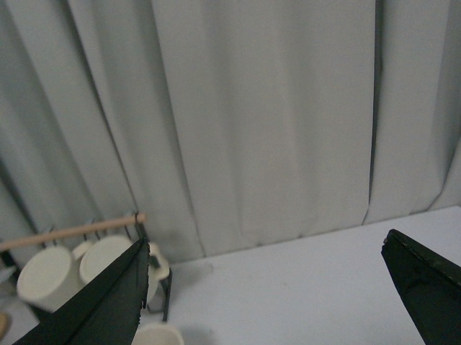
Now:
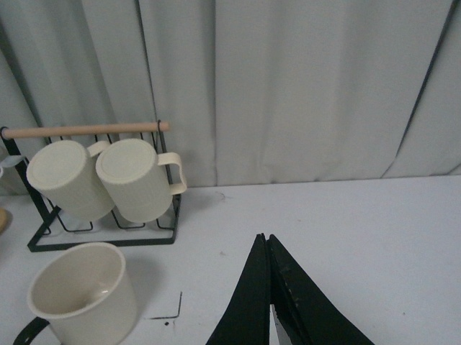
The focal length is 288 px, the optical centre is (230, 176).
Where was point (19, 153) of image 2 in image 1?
[13, 263]
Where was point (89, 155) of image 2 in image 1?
[74, 258]
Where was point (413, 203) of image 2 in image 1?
hidden
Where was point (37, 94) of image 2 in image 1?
[29, 203]
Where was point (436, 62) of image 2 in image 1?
[378, 120]
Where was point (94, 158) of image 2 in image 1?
[78, 261]
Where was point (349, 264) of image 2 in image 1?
[336, 325]
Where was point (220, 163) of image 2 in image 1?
[203, 237]
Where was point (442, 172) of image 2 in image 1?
[421, 209]
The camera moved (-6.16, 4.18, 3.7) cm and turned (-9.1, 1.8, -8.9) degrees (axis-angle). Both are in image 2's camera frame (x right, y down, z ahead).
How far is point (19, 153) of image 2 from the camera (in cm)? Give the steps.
Match in image 1: (13, 263)
Lens distortion: small
With the camera's turn undone = (13, 263) rotated by (9.1, -1.8, 8.9) degrees = (-3, 182)
Parallax in y = 182 - 153 = 29 px
Pixels from centre = 182 - 176 = 6 px
Depth = (focal length · move down - pixels from centre · move ahead) / parallax = (288 · 4.18 - 6 · 3.7) / 29 = (1203.84 - 22.2) / 29 = 1181.64 / 29 = 40.7 cm
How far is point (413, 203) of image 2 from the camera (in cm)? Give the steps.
Match in image 1: hidden, so can't triangulate
Depth by eye ≈ 51.9 cm
